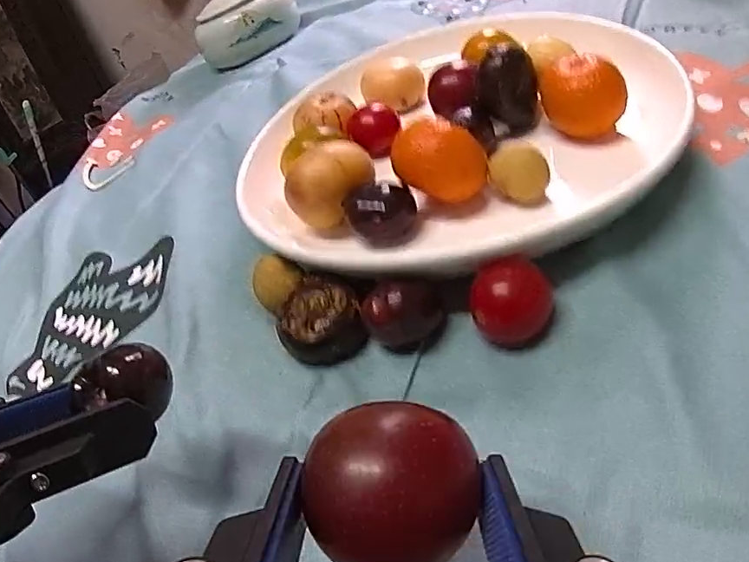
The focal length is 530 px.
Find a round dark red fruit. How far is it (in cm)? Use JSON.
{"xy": [389, 491], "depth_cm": 9.8}
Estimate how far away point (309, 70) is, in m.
0.470
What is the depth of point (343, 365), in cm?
21.8
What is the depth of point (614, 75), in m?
0.226
